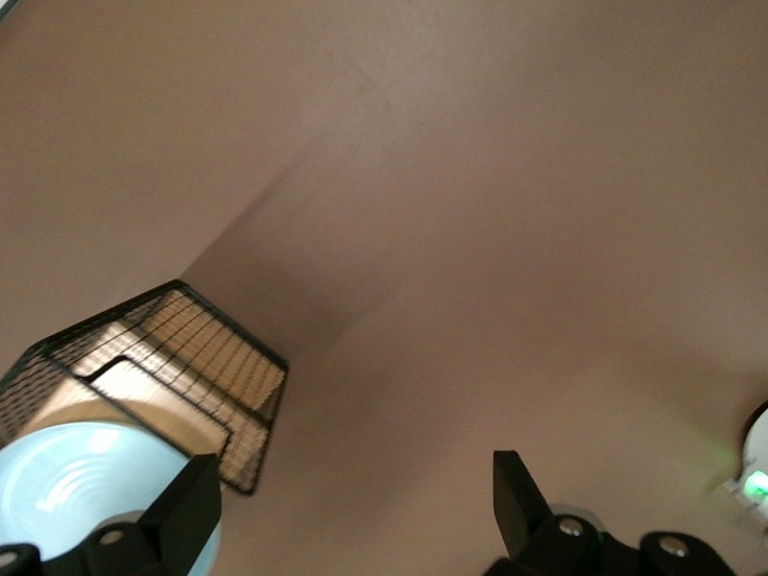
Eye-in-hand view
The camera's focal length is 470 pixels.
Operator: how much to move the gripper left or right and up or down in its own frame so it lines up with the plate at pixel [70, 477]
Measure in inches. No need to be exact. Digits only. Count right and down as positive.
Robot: -9, 4
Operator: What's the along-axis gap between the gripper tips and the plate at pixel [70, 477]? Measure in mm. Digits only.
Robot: 185
